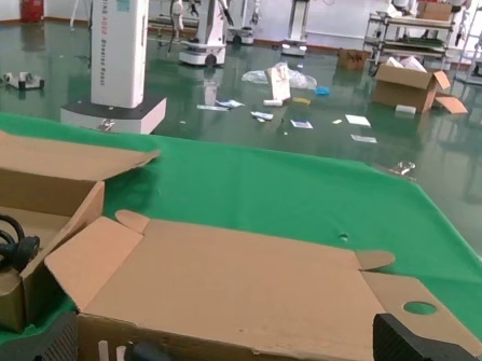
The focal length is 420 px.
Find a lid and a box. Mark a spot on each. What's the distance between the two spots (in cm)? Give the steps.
Lid: at (81, 161), depth ≈ 60.4 cm
Box: at (273, 311), depth ≈ 33.2 cm
Gap across the image ≈ 24.9 cm
Depth gap = 60.4 - 33.2 = 27.2 cm
Straight-line distance = sqrt(gap across the image^2 + depth gap^2) = sqrt(24.9^2 + 27.2^2) = 36.9 cm
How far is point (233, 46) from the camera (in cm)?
741.2
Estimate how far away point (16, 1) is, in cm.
661.0
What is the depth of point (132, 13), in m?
2.45
